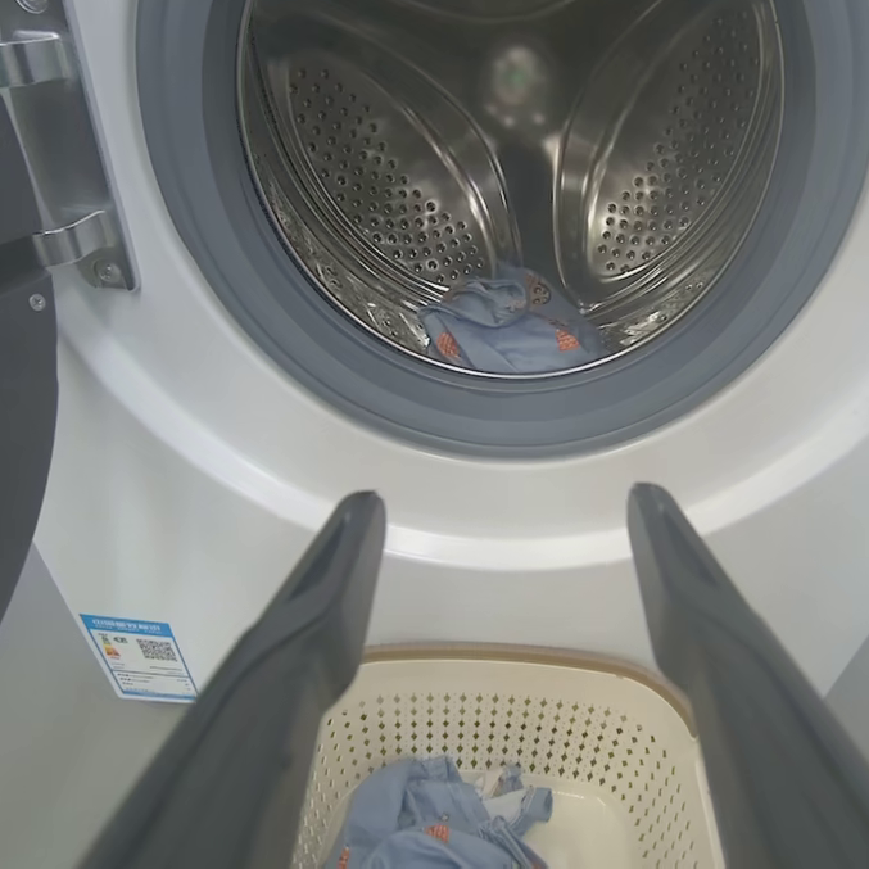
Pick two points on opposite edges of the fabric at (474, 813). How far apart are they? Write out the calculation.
Actual size ≈ 14.8 cm
Edge pixels: (348, 813), (550, 813)
Size in pixels = 550 - 348 = 202 px
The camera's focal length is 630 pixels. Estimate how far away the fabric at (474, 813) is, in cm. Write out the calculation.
Distance = focal length · actual size / size in pixels = 630 · 14.8 / 202 = 46.2 cm
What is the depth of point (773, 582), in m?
0.417
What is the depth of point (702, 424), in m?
0.370
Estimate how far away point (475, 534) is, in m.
0.414
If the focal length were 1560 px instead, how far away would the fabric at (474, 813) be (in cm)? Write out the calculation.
Distance = focal length · actual size / size in pixels = 1560 · 14.8 / 202 = 114.3 cm
